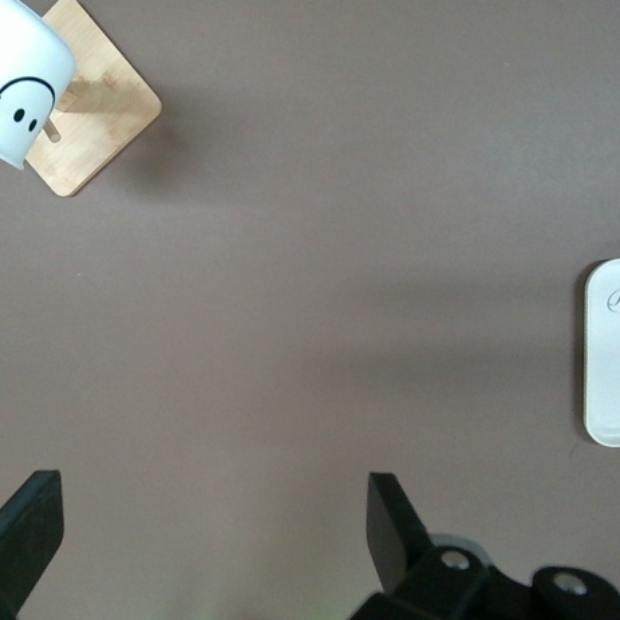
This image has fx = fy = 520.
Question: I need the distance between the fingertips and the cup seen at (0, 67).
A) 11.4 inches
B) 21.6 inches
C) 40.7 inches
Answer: A)

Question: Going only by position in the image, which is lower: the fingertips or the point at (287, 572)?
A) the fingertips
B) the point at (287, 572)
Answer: B)

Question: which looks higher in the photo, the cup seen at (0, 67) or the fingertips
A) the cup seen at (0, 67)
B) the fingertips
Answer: A)

